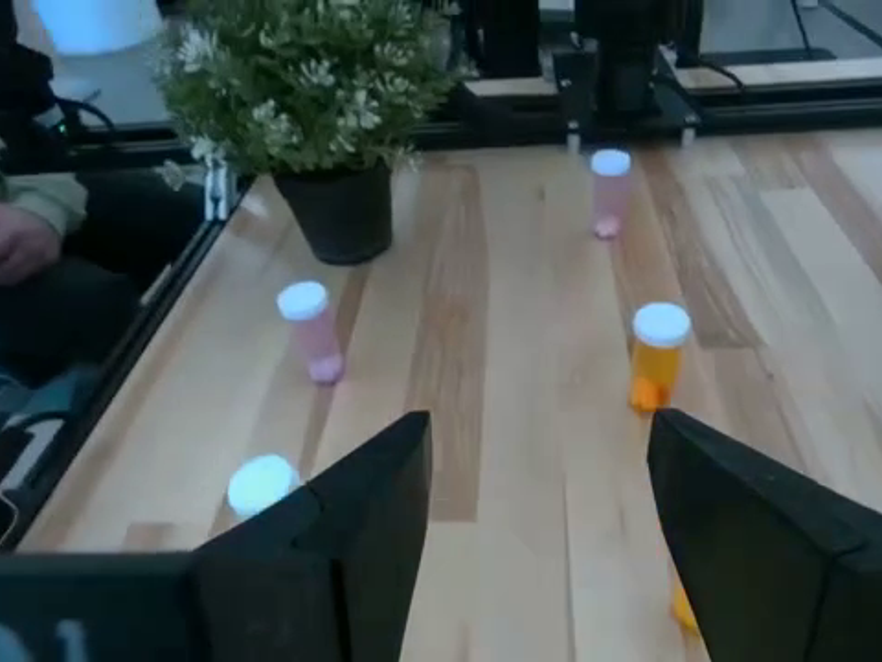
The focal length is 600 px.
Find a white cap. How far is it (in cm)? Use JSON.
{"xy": [660, 324], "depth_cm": 29.3}
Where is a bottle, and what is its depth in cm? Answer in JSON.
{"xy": [302, 302], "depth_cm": 32.8}
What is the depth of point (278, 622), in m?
0.046
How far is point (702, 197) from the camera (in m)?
0.488
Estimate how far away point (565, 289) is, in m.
0.415
